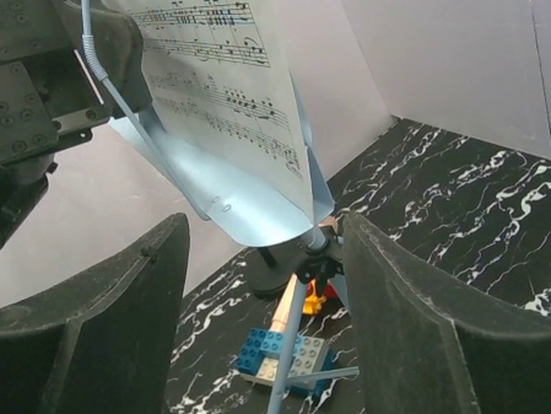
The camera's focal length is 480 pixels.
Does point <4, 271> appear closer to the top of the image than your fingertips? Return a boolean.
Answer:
False
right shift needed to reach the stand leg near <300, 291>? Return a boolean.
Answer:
True
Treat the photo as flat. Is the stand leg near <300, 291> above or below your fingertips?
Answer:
Below
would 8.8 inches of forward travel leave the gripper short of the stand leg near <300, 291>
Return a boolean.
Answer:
False
